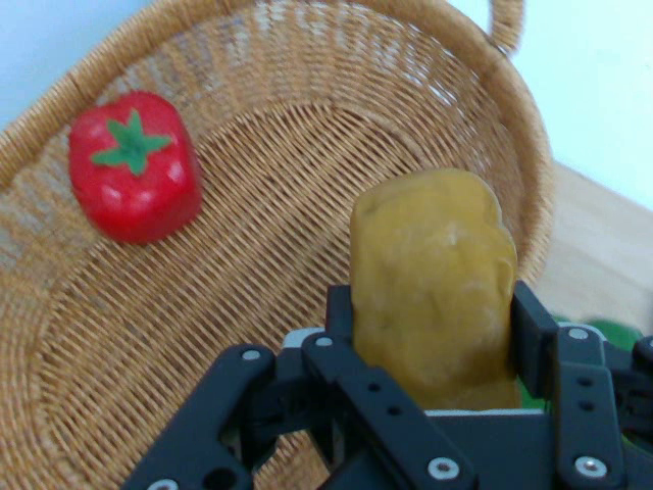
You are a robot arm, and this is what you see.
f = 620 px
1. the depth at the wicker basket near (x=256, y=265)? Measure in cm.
36.8 cm
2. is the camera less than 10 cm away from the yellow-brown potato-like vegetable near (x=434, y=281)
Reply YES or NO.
NO
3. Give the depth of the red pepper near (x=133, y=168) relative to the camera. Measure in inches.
13.4 in
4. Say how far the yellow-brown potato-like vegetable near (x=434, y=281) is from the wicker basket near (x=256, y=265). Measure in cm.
21.8 cm
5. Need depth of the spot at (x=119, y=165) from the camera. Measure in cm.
34.0 cm
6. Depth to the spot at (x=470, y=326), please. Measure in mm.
160 mm
